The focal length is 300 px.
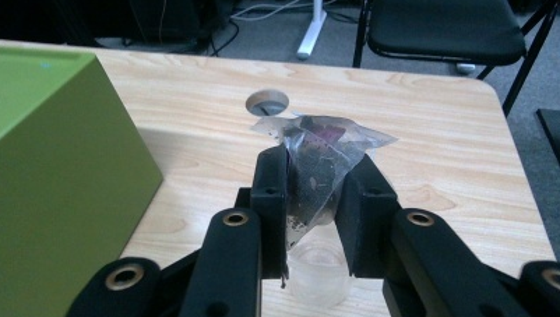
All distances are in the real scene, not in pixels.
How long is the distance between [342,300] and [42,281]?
0.179 meters

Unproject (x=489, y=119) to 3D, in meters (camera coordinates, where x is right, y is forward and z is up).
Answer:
(0.213, 0.307, 0.040)

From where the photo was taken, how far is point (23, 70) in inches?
7.40

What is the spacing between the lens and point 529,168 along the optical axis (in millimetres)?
994

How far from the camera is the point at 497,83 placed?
1.280 m

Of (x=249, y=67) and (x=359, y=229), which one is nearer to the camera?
(x=359, y=229)

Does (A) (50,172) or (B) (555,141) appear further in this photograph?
(B) (555,141)

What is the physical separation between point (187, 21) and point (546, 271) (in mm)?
1582

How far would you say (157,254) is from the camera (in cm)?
23.2

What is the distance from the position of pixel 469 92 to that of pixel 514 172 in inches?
4.43

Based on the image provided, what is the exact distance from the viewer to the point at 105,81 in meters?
0.197

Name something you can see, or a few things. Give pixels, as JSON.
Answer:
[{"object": "small transparent cup", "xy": [320, 271]}, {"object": "tea sachet", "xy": [320, 155]}]

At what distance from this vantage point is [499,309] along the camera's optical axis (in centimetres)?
4.8

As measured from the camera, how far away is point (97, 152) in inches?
7.75

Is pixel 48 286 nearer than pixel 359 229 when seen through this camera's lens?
No

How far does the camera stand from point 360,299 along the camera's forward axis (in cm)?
20.2

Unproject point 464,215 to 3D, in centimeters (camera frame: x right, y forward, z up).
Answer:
(14.6, 23.8, -4.5)

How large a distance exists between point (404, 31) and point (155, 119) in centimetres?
68.4
